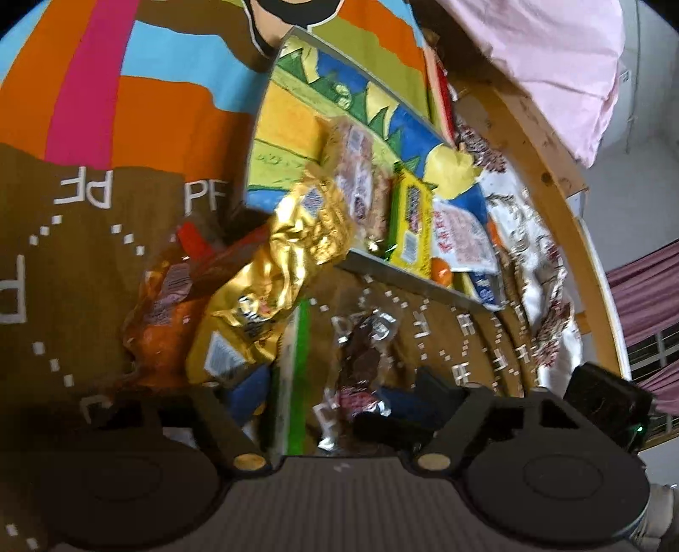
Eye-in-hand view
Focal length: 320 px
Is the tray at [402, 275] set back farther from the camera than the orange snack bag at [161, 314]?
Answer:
Yes
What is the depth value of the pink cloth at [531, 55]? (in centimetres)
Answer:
Approximately 47.1 cm
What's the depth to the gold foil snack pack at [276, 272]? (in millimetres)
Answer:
Approximately 150 mm
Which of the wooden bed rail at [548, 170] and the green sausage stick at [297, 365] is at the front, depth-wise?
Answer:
The green sausage stick
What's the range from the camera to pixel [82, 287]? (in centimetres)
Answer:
Approximately 9.5 cm
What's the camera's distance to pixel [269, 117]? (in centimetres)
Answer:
Approximately 23.6 cm
